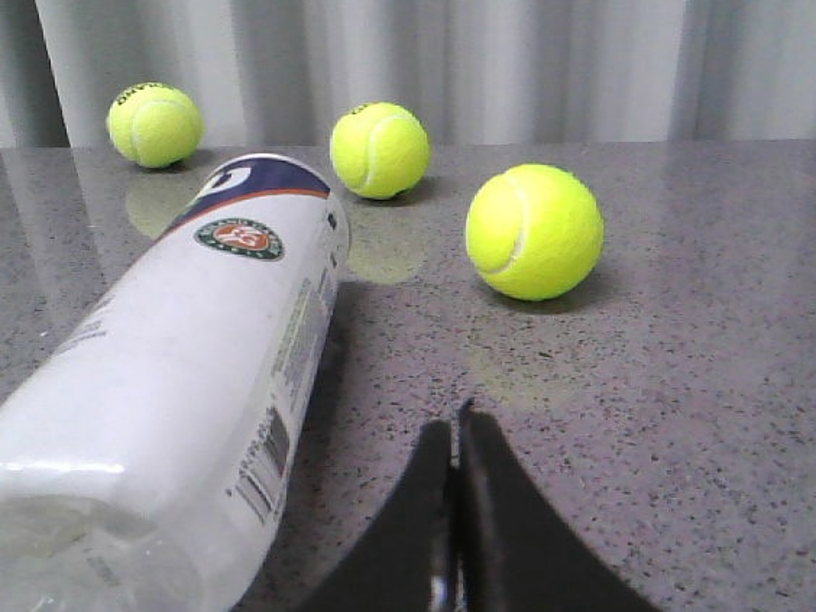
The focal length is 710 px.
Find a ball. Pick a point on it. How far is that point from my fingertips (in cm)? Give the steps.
Where the fingertips would meet: pixel (461, 469), depth ~ 11.7 cm
Ball: pixel (536, 226), depth ~ 31.5 cm
Ahead = object depth - fingertip depth = 31.5 - 11.7 = 19.8 cm
Right of the fingertips ~ 3.4 cm
Down from the fingertips ~ -5.4 cm
Total distance = sqrt(ahead**2 + right**2 + down**2) = sqrt(19.8**2 + 3.4**2 + (-5.4)**2) = 20.8 cm
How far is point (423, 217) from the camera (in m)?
0.45
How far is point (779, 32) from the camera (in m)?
0.61
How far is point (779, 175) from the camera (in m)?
0.53
